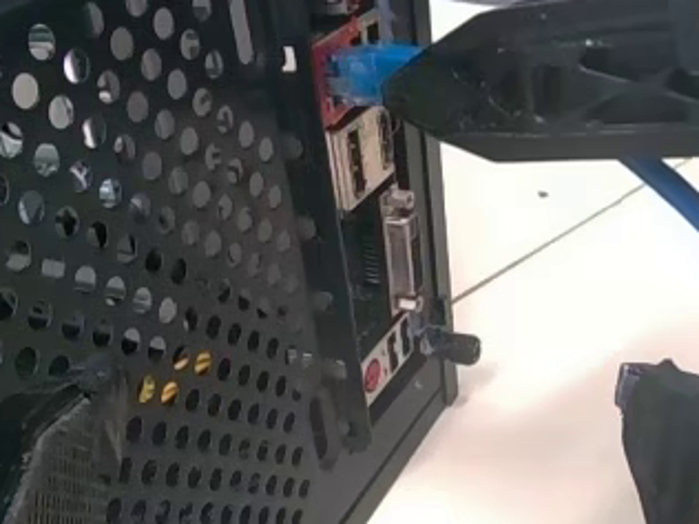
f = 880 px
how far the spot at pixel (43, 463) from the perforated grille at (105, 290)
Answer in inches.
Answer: 3.1in
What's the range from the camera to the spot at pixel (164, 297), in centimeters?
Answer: Estimated at 16.6cm.
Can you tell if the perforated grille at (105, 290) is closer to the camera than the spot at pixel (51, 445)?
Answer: no
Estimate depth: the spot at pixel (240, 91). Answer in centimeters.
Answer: It's roughly 17.9cm from the lens.
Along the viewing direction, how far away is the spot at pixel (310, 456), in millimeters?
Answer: About 222mm from the camera.
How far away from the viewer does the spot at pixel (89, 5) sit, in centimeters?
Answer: About 14.3cm from the camera.
